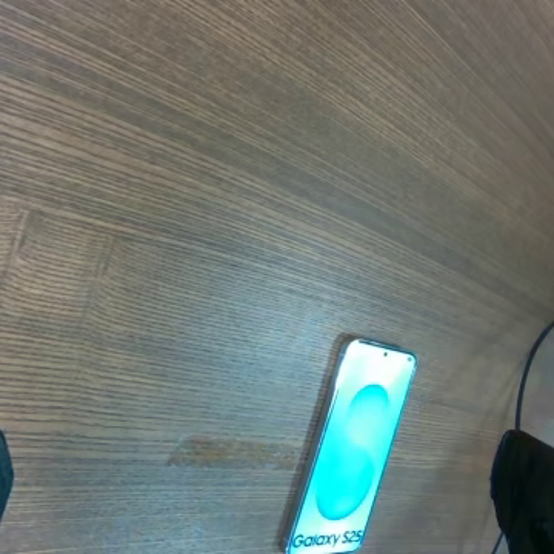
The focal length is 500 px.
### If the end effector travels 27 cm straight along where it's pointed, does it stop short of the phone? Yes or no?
no

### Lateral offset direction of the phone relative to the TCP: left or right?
right

